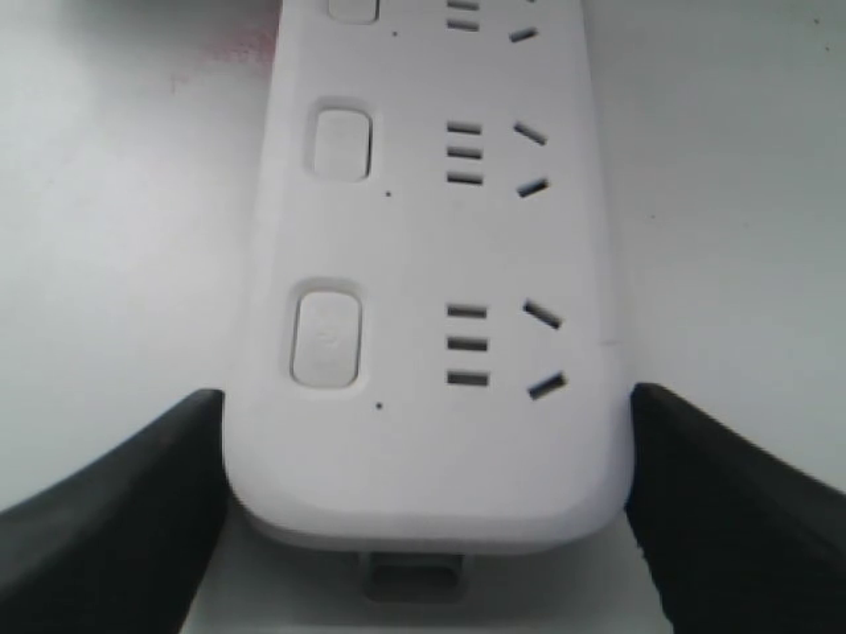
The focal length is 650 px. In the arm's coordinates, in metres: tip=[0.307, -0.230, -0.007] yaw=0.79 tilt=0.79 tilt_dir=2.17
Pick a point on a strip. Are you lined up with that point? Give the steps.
Strip: pixel (423, 451)
Where the gripper would land, going straight down: (429, 460)
Gap right in the image: about -0.006 m
Gap up in the image: about -0.001 m
Image right, in the arm's axes = (cos(yaw), sin(yaw)) = (cos(0.79), sin(0.79)) = (0.704, 0.710)
Image up, in the arm's axes = (-sin(yaw), cos(yaw)) = (-0.710, 0.704)
Move = gap right * image right + gap up * image up = -0.006 * (0.704, 0.710) + (-0.001) * (-0.710, 0.704) = (-0.004, -0.005) m
Target = tip + move = (0.307, -0.230) + (-0.004, -0.005) = (0.303, -0.235) m
Distance to move = sqrt((-0.004)^2 + (-0.005)^2) = 0.006 m
Lined up (within 0.02 m)? 0.006 < 0.02, so yes
